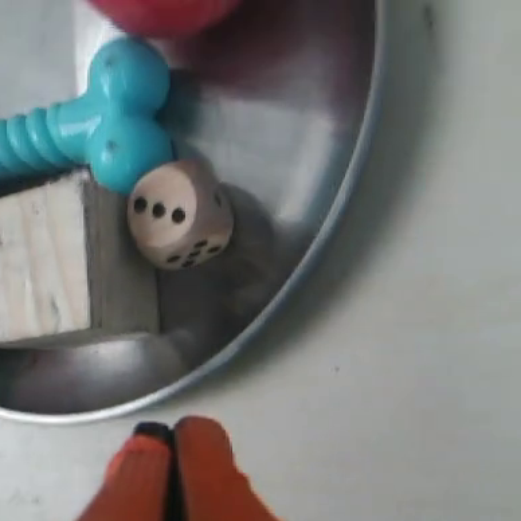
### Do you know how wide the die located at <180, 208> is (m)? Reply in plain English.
The die located at <180, 208> is approximately 0.038 m in width.

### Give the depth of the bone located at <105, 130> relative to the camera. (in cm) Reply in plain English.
The z-distance from the camera to the bone located at <105, 130> is 24.6 cm.

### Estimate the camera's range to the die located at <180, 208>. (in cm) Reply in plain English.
From the viewpoint of this photo, the die located at <180, 208> is 22.7 cm away.

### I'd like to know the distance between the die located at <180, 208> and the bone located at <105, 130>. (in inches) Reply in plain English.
The segment joining the die located at <180, 208> and the bone located at <105, 130> has a length of 1.8 in.

